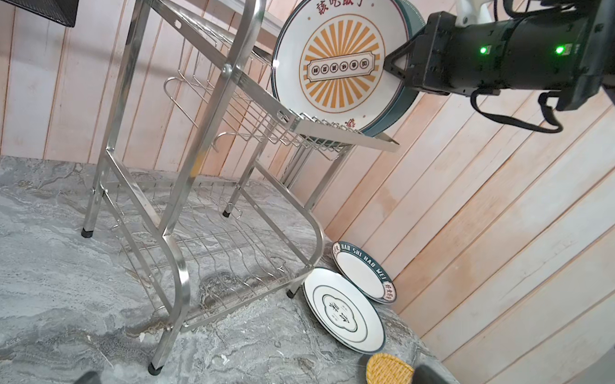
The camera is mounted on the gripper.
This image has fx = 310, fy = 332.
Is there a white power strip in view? No
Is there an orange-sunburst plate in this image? Yes
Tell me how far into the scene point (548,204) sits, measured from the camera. 73.9 centimetres
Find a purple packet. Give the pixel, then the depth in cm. No purple packet in view
